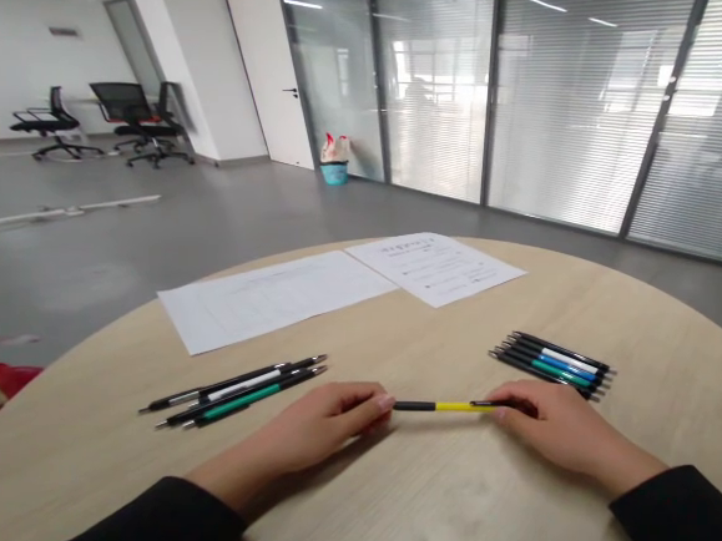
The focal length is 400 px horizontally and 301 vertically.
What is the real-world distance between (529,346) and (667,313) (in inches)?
9.90

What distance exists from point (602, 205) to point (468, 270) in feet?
18.37

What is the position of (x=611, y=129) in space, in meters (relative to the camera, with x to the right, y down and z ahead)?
(4.027, -3.060, 5.552)

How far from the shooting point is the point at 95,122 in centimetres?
561.0

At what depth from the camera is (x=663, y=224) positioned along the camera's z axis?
232.2cm

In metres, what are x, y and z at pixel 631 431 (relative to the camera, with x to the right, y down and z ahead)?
(0.269, 0.217, 0.352)

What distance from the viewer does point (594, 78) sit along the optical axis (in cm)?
551.4

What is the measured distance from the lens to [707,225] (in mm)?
2328

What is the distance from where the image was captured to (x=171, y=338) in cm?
60.4

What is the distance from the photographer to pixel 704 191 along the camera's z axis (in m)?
2.80

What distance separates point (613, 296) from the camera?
57.3cm

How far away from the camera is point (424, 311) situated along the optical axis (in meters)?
0.60

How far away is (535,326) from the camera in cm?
53.1

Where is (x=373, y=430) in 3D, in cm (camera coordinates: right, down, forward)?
(1.7, 20.6, 40.5)
